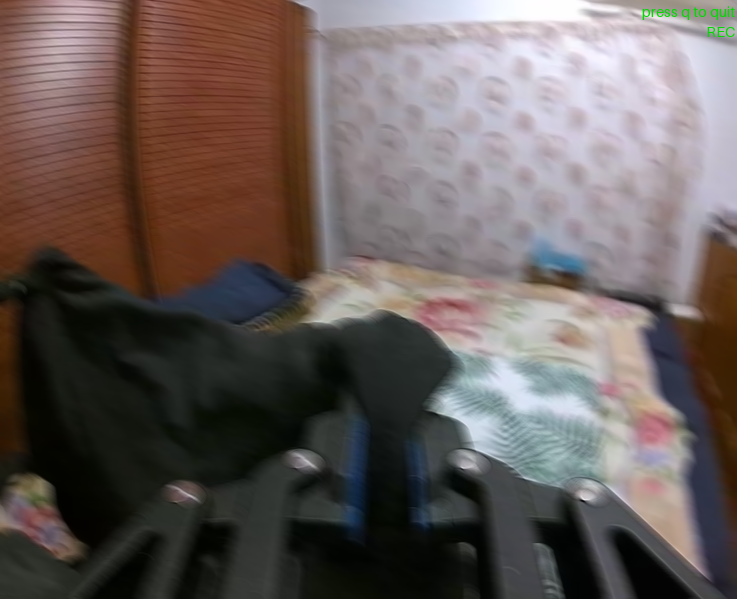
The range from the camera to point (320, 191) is 2.48 meters.
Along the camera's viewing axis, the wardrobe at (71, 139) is 0.73 meters out.
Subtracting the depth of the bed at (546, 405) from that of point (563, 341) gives 0.54 meters.
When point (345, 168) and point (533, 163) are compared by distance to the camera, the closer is point (533, 163).
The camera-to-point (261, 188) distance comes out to 1.40 meters.
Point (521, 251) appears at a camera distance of 2.12 meters.
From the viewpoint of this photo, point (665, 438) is 0.69 meters away.
